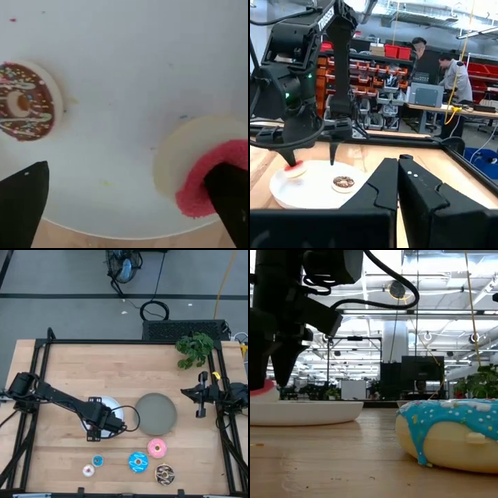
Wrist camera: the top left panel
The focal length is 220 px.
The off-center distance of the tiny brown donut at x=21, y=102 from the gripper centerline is 5.8 centimeters left.
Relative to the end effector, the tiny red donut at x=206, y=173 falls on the right.
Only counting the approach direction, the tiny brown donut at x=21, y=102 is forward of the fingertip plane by 2.8 centimeters.
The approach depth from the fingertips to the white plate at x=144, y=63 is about 2.6 centimeters.
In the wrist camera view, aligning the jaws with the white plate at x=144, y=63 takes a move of 1.1 centimeters right and 4.7 centimeters up.
